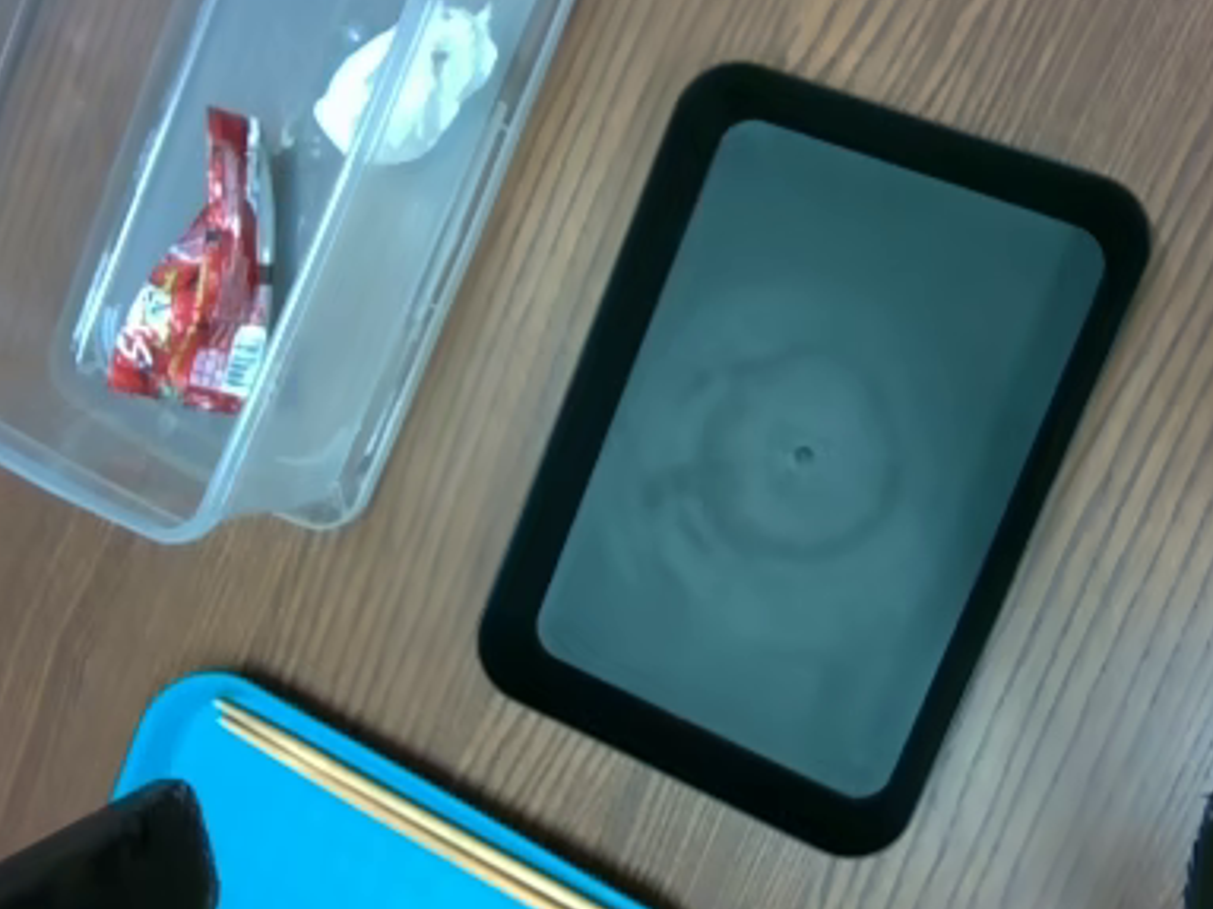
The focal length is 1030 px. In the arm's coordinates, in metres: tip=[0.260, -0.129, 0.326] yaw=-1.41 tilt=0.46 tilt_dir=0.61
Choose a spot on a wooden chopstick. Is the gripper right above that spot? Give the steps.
Wooden chopstick: at (524, 882)
Where the gripper would land: (869, 539)
Error right in the picture ≈ -0.149 m
Error up in the picture ≈ -0.155 m
Picture right, in the arm's axes = (cos(yaw), sin(yaw)) = (cos(-1.41), sin(-1.41)) = (0.160, -0.987)
Picture up, in the arm's axes = (-sin(yaw), cos(yaw)) = (0.987, 0.160)
Move = error right * picture right + error up * picture up = -0.149 * (0.160, -0.987) + (-0.155) * (0.987, 0.160) = (-0.177, 0.122) m
Target = tip + move = (0.260, -0.129) + (-0.177, 0.122) = (0.083, -0.007) m
Distance to move = sqrt((-0.177)^2 + 0.122^2) = 0.215 m
Lined up (within 0.02 m)? 0.215 >= 0.02, so no
